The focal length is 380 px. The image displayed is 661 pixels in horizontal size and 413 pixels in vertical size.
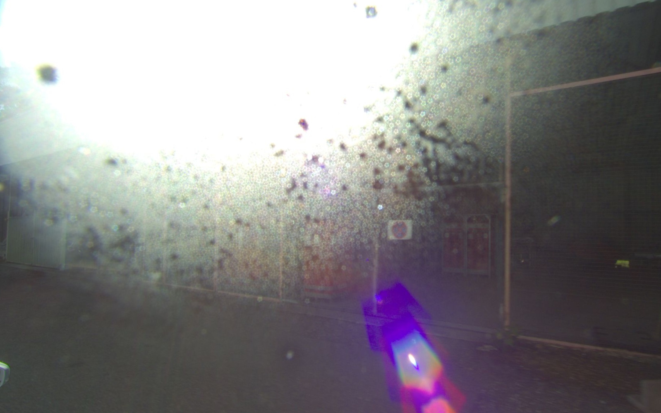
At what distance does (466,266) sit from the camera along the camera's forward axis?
38.0 ft

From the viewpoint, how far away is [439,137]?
46.2ft

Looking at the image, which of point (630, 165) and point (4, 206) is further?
point (4, 206)

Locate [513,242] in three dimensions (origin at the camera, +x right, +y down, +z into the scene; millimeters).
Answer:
(2424, 457, 4914)

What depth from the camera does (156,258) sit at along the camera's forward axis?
10.5 m

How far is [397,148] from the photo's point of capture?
1525 cm

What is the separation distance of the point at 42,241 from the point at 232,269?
1023 cm

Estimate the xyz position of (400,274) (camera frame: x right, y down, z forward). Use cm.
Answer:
(181, 169, 968)

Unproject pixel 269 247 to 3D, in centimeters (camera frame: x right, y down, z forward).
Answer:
(-130, 85, 820)

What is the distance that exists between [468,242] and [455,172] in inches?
322

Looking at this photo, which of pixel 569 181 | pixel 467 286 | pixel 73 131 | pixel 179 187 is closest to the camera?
pixel 467 286

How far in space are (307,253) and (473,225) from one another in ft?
20.8

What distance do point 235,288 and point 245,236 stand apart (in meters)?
1.13

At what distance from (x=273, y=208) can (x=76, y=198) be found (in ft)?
65.8

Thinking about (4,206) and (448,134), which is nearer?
(448,134)

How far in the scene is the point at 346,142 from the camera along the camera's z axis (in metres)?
15.6

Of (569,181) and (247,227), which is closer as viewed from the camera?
(247,227)

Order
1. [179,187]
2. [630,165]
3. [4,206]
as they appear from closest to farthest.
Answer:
1. [630,165]
2. [4,206]
3. [179,187]

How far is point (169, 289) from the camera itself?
28.9 ft

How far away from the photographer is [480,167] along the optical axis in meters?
17.6

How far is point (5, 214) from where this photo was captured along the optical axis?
20.2 meters

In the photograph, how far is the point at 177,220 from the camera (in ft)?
31.1

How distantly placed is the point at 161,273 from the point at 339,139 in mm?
8276
